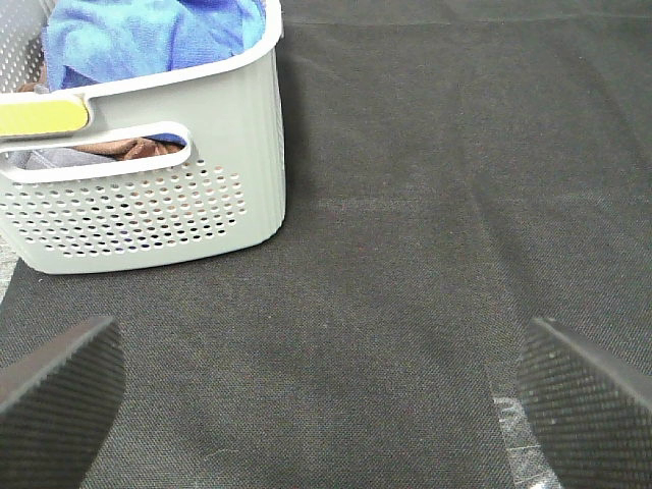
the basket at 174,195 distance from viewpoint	14.5 inches
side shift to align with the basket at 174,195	left: 4.2 inches
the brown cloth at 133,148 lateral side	left
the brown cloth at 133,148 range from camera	13.8 inches
